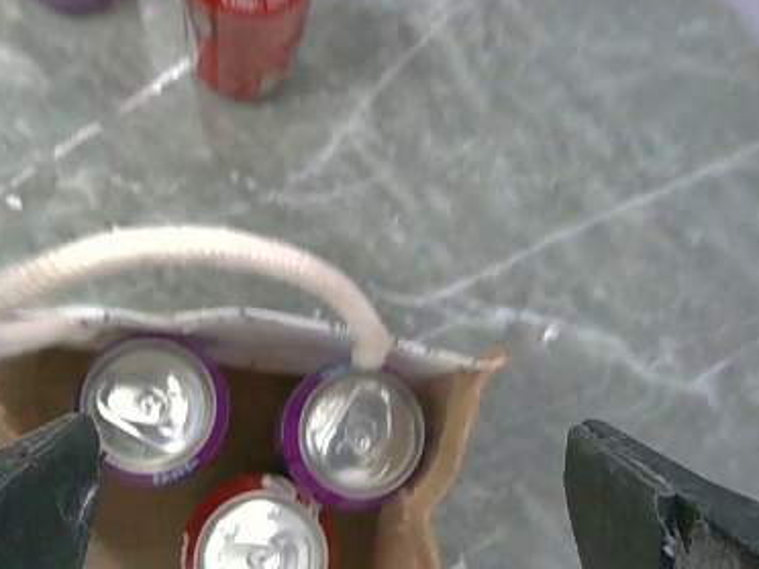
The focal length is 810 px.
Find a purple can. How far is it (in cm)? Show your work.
Position in the image: (351, 423)
Edges: (280, 437), (425, 437)
Span in pixels = 425 - 280 = 145 px
Physical span ≈ 6.2 cm
Distance = focal length · physical span / span in pixels = 810 · 6.2 / 145 = 34.6 cm
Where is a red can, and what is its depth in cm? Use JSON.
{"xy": [260, 549], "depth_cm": 32.4}
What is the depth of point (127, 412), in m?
0.324
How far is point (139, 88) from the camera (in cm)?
46.1
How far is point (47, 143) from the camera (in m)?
0.447
